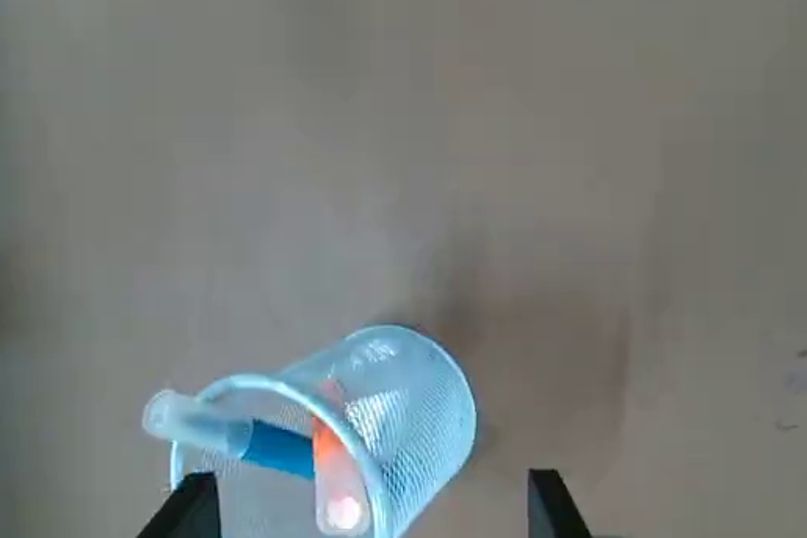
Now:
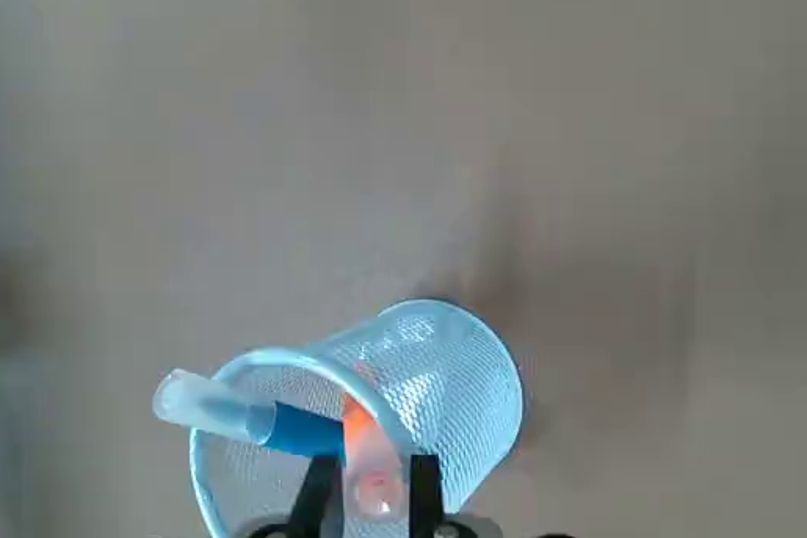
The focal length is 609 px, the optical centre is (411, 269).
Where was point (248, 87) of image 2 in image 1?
[230, 109]
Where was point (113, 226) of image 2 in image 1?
[92, 232]
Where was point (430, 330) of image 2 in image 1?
[393, 354]
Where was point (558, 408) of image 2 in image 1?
[508, 428]
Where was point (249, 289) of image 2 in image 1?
[224, 301]
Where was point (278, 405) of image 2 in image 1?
[254, 422]
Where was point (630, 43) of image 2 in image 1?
[586, 99]
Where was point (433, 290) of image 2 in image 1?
[397, 315]
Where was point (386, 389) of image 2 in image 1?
[350, 407]
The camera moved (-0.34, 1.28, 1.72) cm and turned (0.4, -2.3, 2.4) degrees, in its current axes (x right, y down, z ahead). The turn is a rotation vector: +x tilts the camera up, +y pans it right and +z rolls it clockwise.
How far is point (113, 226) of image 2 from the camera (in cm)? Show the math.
Match in image 1: (92, 232)
Lens distortion: small
Corrected for the turn = (92, 232) rotated by (-0.4, 2.3, -2.4) degrees = (121, 250)
Parallax in y = 250 − 226 = 24 px
Pixels from centre = 250 − 269 = -19 px
Depth = (focal length × move down − pixels from centre × move ahead) / parallax = (609 × 1.28 − (-19) × 1.72) / 24 = (779.52 − (-32.68)) / 24 = 812.2 / 24 = 33.8 cm
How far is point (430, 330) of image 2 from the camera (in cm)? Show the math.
Match in image 1: (393, 354)
Lens distortion: small
Corrected for the turn = (393, 354) rotated by (-0.4, 2.3, -2.4) degrees = (421, 358)
Parallax in y = 358 − 330 = 28 px
Pixels from centre = 358 − 269 = 89 px
Depth = (focal length × move down − pixels from centre × move ahead) / parallax = (609 × 1.28 − 89 × 1.72) / 28 = (779.52 − 153.08) / 28 = 626.44 / 28 = 22.4 cm
